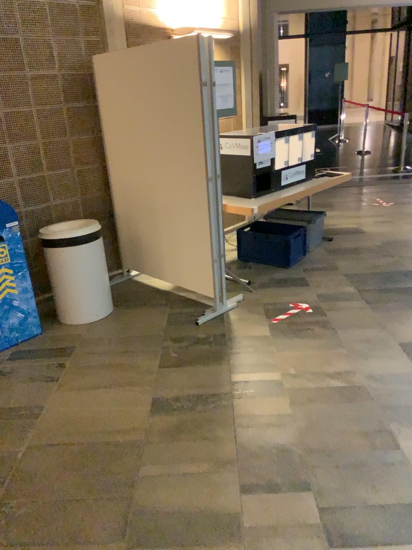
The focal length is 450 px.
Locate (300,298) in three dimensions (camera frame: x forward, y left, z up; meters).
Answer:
(3.67, -0.77, -0.24)

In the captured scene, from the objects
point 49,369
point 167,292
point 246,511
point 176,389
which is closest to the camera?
point 246,511

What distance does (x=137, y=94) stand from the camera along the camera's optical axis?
340 cm

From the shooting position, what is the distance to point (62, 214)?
3.90m

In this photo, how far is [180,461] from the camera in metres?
2.11

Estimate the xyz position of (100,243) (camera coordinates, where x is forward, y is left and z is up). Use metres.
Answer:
(3.53, 0.81, 0.20)

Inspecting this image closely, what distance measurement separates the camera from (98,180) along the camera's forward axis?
4.09 m

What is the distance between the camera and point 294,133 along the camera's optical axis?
425cm

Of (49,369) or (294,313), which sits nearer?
(49,369)

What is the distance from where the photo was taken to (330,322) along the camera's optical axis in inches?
128

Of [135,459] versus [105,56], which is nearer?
[135,459]

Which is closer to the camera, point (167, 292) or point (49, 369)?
point (49, 369)

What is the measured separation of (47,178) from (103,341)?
4.87 ft

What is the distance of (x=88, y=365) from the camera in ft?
9.71

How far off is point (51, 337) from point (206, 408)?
1474mm

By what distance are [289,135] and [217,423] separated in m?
2.85

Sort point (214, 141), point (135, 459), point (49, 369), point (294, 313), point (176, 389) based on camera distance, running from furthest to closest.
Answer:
point (294, 313), point (214, 141), point (49, 369), point (176, 389), point (135, 459)

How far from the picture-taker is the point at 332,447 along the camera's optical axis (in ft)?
6.97

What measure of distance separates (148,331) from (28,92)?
80.7 inches

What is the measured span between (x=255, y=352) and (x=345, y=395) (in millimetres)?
671

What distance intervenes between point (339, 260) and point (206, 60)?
2.32 meters

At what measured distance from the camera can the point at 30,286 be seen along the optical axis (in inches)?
132

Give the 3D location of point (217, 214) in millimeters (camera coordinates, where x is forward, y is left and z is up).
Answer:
(3303, -85, 393)
